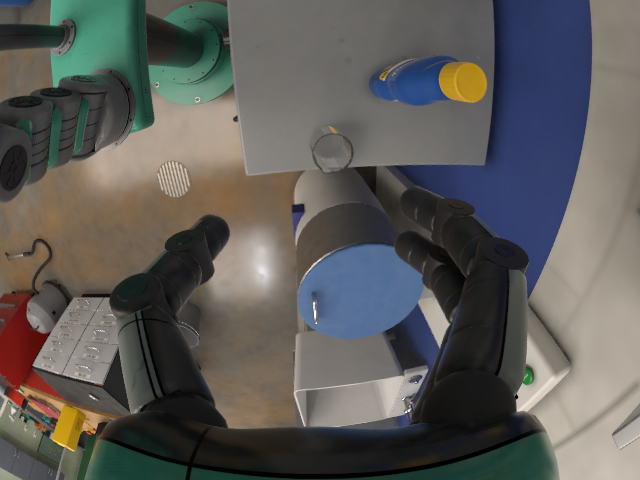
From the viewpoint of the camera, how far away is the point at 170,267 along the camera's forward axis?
88mm

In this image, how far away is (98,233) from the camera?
145.5 cm

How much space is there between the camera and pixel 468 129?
0.526 meters

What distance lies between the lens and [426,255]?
11.5cm

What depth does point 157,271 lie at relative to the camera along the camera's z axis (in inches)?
3.34

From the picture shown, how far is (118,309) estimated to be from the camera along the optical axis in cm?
6.7

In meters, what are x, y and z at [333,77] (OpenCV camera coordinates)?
(0.026, -0.309, 0.456)

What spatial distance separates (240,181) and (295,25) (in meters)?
1.088

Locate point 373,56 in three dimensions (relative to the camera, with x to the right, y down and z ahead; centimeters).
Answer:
(10.3, -35.4, 43.7)

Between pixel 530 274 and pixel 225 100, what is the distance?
139.4 centimetres

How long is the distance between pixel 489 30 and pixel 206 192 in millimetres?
1451

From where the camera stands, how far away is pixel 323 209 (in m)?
0.942

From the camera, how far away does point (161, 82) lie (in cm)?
102.8

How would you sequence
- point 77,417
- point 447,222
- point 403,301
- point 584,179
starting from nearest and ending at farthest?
point 447,222 < point 584,179 < point 403,301 < point 77,417

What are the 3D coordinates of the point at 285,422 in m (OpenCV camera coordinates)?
(-0.479, 2.536, 3.185)

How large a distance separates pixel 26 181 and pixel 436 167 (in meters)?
1.085

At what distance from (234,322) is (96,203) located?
133.9 centimetres

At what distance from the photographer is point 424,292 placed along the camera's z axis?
2.800ft

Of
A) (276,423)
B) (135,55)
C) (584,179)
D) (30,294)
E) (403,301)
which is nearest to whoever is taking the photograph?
(584,179)

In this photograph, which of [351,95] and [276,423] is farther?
[276,423]

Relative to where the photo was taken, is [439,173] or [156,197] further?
[156,197]

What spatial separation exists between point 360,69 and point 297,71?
12.1 centimetres

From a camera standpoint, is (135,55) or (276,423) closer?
(135,55)
